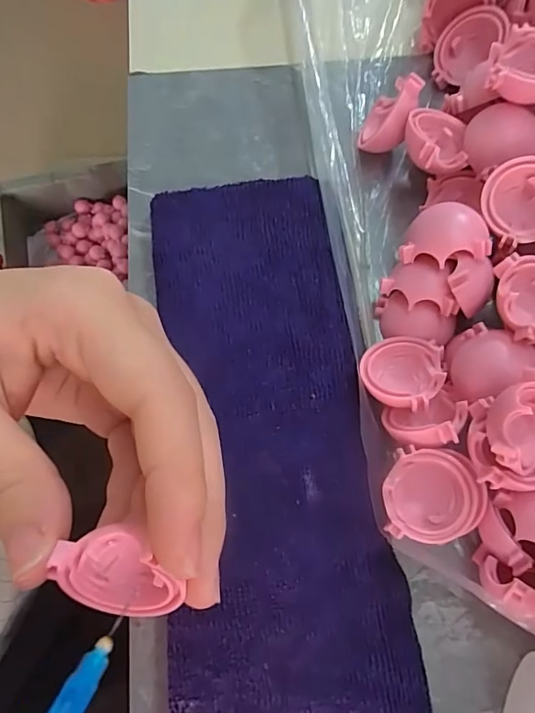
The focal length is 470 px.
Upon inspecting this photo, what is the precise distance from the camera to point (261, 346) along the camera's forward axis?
0.604 feet

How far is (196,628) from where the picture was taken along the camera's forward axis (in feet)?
0.503

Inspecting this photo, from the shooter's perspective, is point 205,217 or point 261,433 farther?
point 205,217

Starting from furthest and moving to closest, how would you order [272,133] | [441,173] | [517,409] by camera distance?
[272,133] > [441,173] > [517,409]

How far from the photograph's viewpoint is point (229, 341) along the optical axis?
18.4cm

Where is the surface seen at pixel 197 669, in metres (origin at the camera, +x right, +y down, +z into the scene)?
(-0.023, 0.103, 0.150)

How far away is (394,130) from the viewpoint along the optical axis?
0.194m

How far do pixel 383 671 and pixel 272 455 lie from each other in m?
0.081

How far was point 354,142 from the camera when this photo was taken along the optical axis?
20.6cm

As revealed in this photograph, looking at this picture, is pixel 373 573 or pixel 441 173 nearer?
pixel 373 573

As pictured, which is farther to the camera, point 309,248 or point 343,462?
point 309,248

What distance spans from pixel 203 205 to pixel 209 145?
3.5 centimetres

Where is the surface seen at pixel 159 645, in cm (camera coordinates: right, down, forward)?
(-3.8, 10.3, 16.3)

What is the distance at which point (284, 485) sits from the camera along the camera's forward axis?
167 millimetres

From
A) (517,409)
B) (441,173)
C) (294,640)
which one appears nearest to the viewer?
(517,409)

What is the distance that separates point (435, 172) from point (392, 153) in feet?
0.094

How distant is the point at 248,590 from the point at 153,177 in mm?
172

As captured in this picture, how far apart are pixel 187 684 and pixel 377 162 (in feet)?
0.700

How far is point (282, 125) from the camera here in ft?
0.703

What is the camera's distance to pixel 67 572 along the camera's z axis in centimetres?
11.2

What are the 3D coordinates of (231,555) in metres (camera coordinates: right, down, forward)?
(-0.012, 0.069, 0.158)

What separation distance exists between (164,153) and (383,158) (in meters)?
0.096

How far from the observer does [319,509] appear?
6.41 inches
